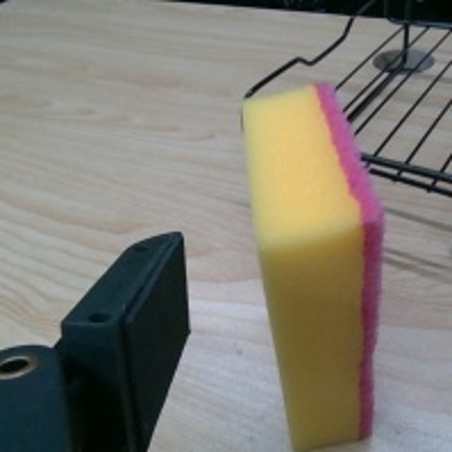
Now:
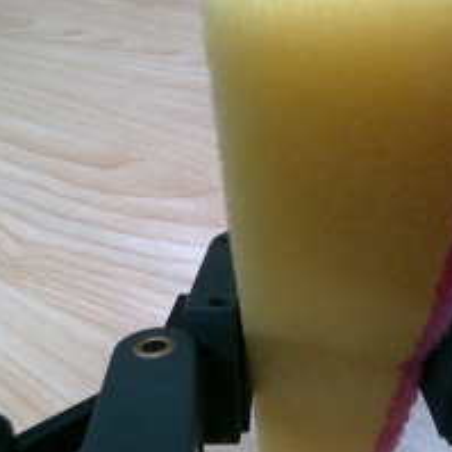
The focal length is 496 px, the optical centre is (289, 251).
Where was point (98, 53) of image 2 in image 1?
[109, 130]
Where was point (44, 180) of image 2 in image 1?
[66, 245]
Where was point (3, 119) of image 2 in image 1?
[27, 191]
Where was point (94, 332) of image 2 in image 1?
hidden
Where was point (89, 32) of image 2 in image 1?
[100, 112]
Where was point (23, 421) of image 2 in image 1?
hidden
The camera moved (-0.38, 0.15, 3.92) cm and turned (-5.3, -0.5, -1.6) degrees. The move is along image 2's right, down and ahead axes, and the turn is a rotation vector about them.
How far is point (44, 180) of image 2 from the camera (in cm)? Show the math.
Match in image 1: (66, 245)
Lens distortion: small
Corrected for the turn = (66, 245) rotated by (5.3, 0.5, 1.6) degrees = (71, 193)
Disparity in x = 71 - 44 = 27 px
Pixels from centre = 71 - 289 = -218 px
Depth = (focal length × move right - pixels from centre × move ahead) / disparity = (496 × (-0.38) - (-218) × 3.92) / 27 = (-188.48 - (-854.56)) / 27 = 666.08 / 27 = 24.7 cm
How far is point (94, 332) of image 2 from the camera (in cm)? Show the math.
Match in image 1: hidden, so can't triangulate
Estimated depth ≈ 18.2 cm
